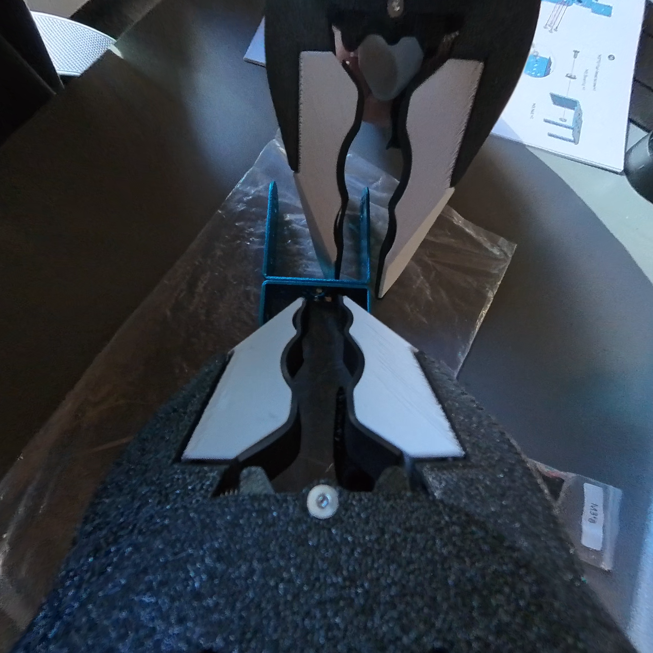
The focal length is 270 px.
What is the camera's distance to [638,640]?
5.33 inches

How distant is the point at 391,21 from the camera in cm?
9.9

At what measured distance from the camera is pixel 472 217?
18.4cm

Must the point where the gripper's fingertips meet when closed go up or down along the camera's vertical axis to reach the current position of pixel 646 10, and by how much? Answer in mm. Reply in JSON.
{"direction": "up", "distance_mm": 252}

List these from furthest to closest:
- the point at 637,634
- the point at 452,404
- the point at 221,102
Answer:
the point at 221,102 → the point at 637,634 → the point at 452,404

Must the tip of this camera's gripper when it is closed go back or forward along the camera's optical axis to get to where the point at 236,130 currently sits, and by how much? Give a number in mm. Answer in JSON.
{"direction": "forward", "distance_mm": 35}

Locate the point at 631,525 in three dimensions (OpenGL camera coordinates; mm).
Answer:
(164, -107, -147)

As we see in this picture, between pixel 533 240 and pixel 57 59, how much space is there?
1.804 ft

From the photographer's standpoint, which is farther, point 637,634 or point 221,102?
point 221,102

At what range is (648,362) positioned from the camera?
0.553ft

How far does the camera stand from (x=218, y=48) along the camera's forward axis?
0.201 meters

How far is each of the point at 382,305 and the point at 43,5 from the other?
175.5 cm

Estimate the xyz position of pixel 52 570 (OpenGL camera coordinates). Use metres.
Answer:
(-0.128, -0.114, -0.128)

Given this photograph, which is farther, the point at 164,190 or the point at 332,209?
the point at 164,190

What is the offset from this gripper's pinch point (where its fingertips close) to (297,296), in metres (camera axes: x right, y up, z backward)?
(-0.016, 0.002, -0.006)

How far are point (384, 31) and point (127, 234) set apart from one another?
0.544 feet

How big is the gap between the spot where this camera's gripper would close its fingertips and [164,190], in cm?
12.7

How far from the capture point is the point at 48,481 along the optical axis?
0.136 metres

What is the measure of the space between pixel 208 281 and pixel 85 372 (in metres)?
0.080

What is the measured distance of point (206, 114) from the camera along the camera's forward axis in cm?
18.9

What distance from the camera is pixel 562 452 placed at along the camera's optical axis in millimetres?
154

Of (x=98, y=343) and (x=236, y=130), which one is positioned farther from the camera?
(x=236, y=130)

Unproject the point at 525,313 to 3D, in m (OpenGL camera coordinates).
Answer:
(0.125, 0.008, -0.172)

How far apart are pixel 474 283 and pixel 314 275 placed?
0.102 metres

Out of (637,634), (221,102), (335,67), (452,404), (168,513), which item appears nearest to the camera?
(168,513)

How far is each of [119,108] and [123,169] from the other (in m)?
0.049

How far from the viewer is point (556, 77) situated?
212mm
